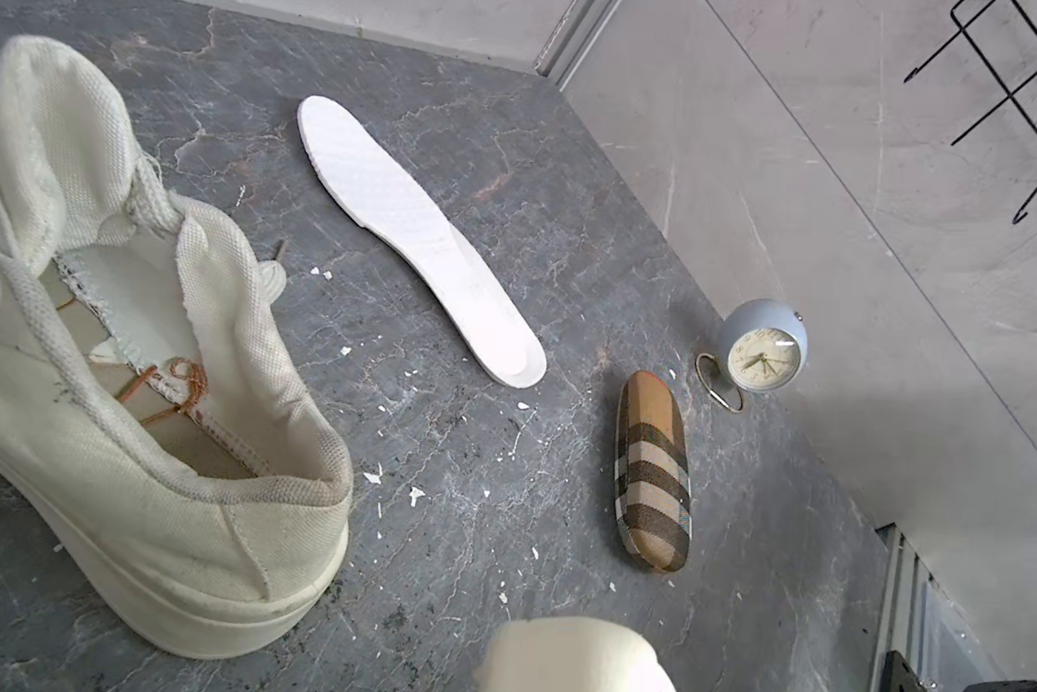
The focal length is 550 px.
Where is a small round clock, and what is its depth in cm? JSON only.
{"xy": [758, 350], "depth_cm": 54.7}
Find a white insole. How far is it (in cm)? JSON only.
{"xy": [377, 193], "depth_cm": 38.8}
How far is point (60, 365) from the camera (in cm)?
14.7
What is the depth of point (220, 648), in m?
0.204
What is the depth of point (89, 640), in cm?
19.4
